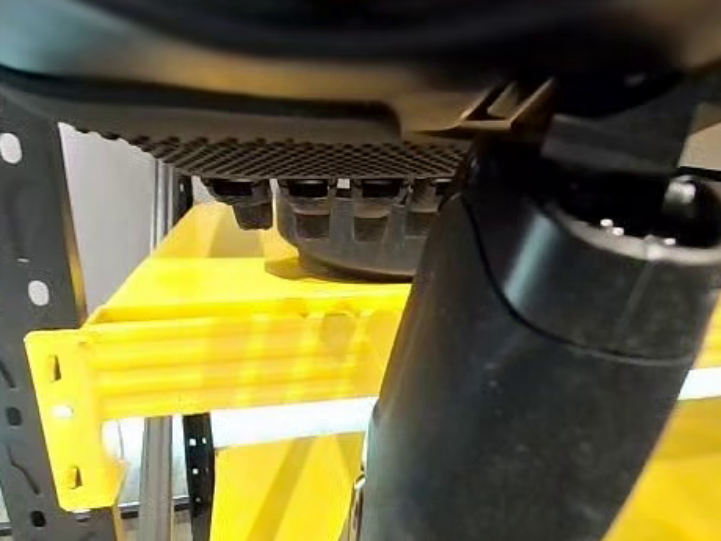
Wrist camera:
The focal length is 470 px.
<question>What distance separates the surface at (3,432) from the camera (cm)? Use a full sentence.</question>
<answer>The surface at (3,432) appears at a camera distance of 25.3cm.</answer>
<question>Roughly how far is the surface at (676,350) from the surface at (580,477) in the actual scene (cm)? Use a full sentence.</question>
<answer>The surface at (676,350) and the surface at (580,477) are 2.2cm apart.</answer>
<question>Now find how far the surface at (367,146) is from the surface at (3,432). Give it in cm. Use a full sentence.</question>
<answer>The segment joining the surface at (3,432) and the surface at (367,146) has a length of 28.4cm.</answer>
